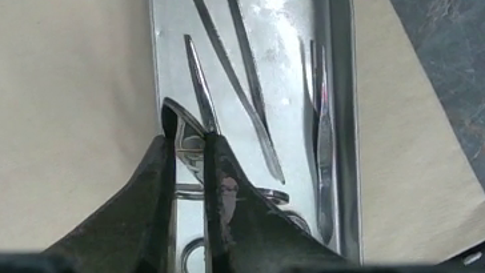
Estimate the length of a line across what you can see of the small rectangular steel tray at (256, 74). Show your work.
True size: about 9.5 cm
Endpoints: (156, 81), (354, 69)
Size in the image = sqrt((354 - 156)^2 + (81 - 69)^2) = 198 px
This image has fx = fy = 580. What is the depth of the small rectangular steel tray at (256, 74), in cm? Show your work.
Distance from the camera = focal length * true size / size in the image = 580 * 9.5 / 198 = 27.8 cm
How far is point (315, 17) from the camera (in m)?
0.276
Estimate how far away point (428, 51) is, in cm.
28.8
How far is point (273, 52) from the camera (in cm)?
27.6
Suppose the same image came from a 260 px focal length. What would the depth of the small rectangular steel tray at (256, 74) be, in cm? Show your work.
Distance from the camera = focal length * true size / size in the image = 260 * 9.5 / 198 = 12.5 cm
